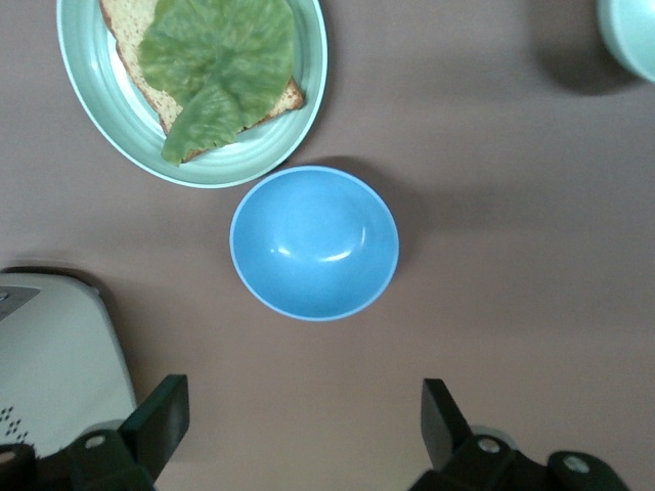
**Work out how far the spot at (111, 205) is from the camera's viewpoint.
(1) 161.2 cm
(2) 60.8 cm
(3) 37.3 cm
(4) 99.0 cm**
3

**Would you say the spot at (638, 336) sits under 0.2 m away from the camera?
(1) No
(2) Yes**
1

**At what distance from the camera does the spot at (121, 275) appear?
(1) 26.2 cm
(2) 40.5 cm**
2

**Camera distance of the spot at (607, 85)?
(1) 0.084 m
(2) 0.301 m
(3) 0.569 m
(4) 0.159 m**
2

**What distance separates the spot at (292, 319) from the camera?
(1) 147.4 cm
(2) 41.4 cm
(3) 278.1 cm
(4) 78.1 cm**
2

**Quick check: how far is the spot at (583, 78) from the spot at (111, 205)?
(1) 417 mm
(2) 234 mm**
1

